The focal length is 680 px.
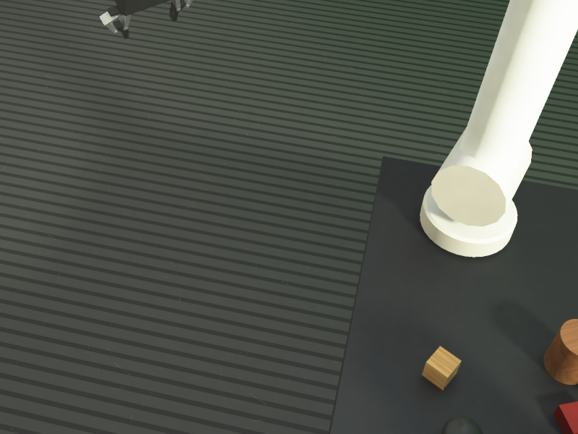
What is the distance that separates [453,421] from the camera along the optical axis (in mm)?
699

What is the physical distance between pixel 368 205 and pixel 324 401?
638 mm

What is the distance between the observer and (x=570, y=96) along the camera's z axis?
7.758 feet

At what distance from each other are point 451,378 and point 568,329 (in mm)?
139

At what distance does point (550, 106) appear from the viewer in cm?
232.3

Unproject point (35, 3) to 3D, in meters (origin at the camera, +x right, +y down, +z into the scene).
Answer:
(-0.989, -0.834, 2.664)

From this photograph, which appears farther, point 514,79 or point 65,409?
point 65,409

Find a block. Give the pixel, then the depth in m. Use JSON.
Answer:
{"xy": [441, 367], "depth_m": 0.750}

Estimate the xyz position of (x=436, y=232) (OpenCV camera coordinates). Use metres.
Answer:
(0.193, 0.020, 0.890)

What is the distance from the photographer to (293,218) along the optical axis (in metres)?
1.946

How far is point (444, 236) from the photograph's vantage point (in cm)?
88.2

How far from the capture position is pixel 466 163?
2.645 ft

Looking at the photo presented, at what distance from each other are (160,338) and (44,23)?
4.905 ft

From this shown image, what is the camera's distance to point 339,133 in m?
2.198

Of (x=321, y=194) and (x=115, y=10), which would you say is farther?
(x=321, y=194)

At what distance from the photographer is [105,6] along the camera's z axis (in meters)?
2.664

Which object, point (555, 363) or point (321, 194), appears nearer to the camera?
point (555, 363)

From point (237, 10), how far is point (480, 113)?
206.5 centimetres
